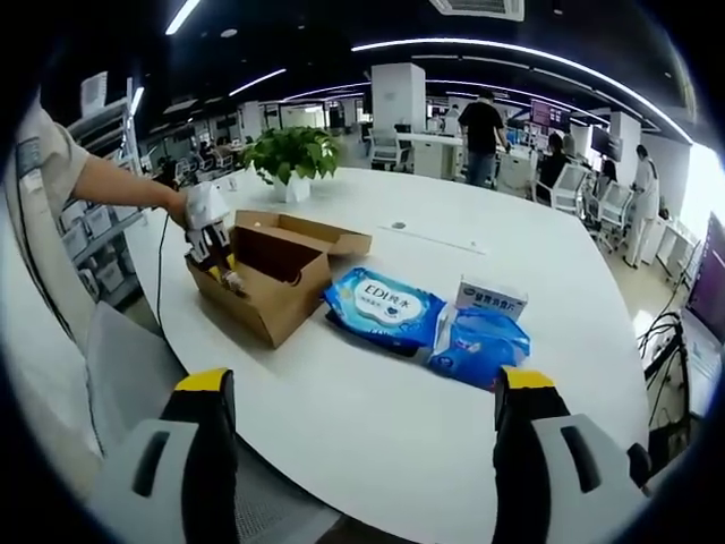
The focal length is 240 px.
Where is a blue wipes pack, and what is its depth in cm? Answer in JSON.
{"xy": [383, 311], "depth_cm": 34.6}
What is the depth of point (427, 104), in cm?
515.6
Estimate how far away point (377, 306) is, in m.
0.354
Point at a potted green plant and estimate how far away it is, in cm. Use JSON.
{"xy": [288, 158], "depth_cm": 72.5}
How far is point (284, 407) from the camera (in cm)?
25.8
